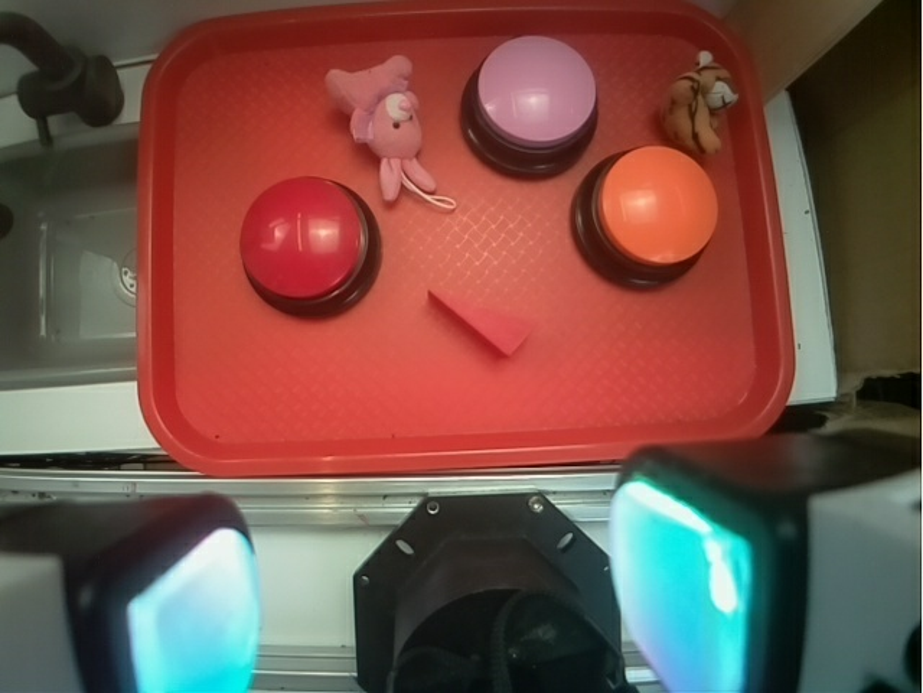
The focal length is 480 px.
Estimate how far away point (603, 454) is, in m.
0.29
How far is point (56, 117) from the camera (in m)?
0.32
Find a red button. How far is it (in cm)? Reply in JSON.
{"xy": [305, 240], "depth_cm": 27.1}
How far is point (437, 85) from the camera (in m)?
0.31
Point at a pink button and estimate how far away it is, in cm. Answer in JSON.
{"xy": [535, 94], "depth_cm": 27.6}
